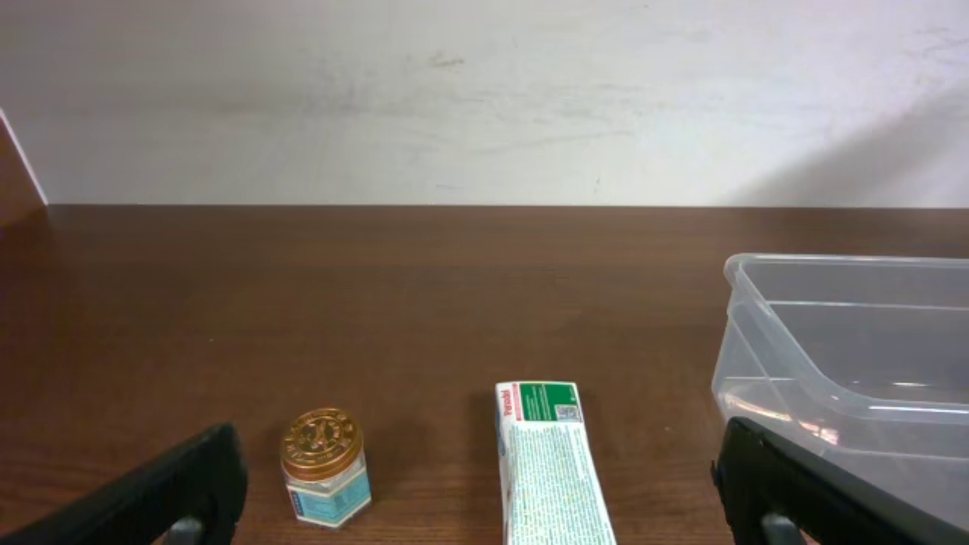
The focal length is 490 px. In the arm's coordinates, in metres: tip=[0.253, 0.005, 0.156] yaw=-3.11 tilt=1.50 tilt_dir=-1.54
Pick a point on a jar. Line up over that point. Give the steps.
Jar: at (324, 465)
Where the gripper would land: below the image
Offset right in the image ≈ -0.075 m
Offset up in the image ≈ 0.092 m
Image right, in the arm's axes = (cos(yaw), sin(yaw)) = (cos(-3.11), sin(-3.11)) = (-1.000, -0.032)
Image up, in the arm's axes = (-sin(yaw), cos(yaw)) = (0.032, -1.000)
Move = offset right × image right + offset up × image up = -0.075 × (-1.000, -0.032) + 0.092 × (0.032, -1.000) = (0.078, -0.090) m
Goal = tip + move = (0.253, 0.005) + (0.078, -0.090) = (0.331, -0.085) m
Length of the move = √(0.078² + (-0.090)²) = 0.119 m
Lined up to begin with (within 0.02 m)? 0.119 ≥ 0.02, so no
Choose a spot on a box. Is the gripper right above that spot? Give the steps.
Box: at (551, 464)
Where the gripper would land: below the image
Offset right in the image ≈ 0.037 m
Offset up in the image ≈ 0.107 m
Image right, in the arm's axes = (cos(yaw), sin(yaw)) = (cos(-3.11), sin(-3.11)) = (-1.000, -0.032)
Image up, in the arm's axes = (-sin(yaw), cos(yaw)) = (0.032, -1.000)
Move = offset right × image right + offset up × image up = 0.037 × (-1.000, -0.032) + 0.107 × (0.032, -1.000) = (-0.034, -0.108) m
Goal = tip + move = (0.253, 0.005) + (-0.034, -0.108) = (0.219, -0.103) m
Length of the move = √((-0.034)² + (-0.108)²) = 0.113 m
Lined up (within 0.02 m)? 0.113 ≥ 0.02, so no
